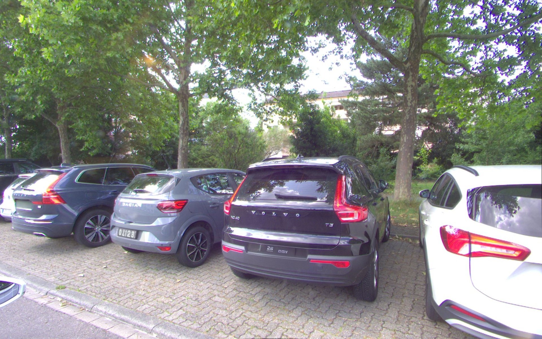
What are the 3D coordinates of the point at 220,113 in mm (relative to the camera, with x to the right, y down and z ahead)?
(-1665, -1919, 9077)

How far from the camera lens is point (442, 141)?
25.9 meters

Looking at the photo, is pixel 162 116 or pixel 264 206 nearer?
pixel 264 206

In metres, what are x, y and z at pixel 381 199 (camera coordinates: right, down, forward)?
(1.64, 0.35, 4.11)

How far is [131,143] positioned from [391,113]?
25438 millimetres

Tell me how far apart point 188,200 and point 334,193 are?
2.40 metres

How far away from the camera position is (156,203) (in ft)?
13.2

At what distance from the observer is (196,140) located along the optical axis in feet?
121

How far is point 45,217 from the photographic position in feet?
16.6

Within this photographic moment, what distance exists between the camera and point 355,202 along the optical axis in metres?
2.74

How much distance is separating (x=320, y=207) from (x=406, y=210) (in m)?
6.39

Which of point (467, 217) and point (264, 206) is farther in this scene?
point (264, 206)

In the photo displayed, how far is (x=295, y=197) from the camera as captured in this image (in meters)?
2.79

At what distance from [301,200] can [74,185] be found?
15.9 feet

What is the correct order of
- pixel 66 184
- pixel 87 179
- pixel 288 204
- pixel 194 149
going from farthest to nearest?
1. pixel 194 149
2. pixel 87 179
3. pixel 66 184
4. pixel 288 204

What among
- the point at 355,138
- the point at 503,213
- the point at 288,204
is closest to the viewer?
the point at 503,213

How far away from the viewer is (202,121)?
3669 cm

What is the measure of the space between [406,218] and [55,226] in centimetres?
772

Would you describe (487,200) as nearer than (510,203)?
No

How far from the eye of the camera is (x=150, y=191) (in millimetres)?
4261

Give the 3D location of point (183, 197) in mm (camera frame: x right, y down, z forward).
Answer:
(-1337, 332, 4219)

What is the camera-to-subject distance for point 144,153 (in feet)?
107

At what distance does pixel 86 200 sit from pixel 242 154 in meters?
16.3
